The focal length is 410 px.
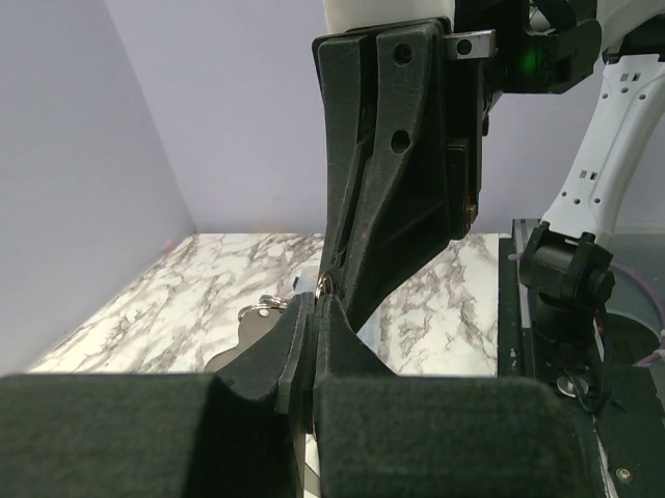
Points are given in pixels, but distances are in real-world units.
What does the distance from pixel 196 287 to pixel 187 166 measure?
1.065ft

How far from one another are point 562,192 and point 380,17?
1.186ft

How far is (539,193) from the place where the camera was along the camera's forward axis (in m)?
0.732

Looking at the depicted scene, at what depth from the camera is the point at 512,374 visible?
48.3 cm

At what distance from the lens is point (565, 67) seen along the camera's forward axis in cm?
25.1

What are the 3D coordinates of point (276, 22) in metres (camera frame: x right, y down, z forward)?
(-0.105, -0.411, 0.716)

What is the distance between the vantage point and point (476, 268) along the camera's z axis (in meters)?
0.676

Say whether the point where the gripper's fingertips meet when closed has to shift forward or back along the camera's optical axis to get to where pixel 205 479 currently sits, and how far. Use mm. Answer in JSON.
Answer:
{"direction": "back", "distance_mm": 109}

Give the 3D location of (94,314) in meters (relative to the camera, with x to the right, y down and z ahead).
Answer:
(-0.462, 0.116, 0.770)

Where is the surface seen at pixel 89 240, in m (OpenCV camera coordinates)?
(-0.467, -0.026, 0.765)

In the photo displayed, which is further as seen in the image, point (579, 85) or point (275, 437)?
point (579, 85)

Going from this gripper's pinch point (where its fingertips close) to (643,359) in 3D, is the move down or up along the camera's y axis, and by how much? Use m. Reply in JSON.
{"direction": "down", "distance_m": 0.102}

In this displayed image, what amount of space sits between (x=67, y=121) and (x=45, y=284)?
289 millimetres

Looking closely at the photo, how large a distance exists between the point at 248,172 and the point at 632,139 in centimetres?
70.2

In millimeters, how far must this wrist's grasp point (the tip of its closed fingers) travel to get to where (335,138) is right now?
71

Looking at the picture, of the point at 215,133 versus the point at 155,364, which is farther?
the point at 215,133

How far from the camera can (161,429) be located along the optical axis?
3.2 cm

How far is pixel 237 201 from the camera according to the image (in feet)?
3.125

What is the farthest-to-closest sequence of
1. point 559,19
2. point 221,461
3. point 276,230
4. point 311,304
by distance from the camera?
point 276,230
point 559,19
point 311,304
point 221,461

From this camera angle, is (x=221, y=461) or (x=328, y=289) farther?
(x=328, y=289)

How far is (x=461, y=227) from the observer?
20.4cm

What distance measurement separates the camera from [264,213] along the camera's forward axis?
944 mm

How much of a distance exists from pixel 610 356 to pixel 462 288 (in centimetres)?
21.5

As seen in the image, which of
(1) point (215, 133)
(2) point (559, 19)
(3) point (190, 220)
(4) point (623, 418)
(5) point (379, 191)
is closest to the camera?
(5) point (379, 191)

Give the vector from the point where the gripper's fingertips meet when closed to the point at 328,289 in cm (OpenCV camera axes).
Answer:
(0.4, -0.4, 1.6)

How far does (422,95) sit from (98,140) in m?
0.803

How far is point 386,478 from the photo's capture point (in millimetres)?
30
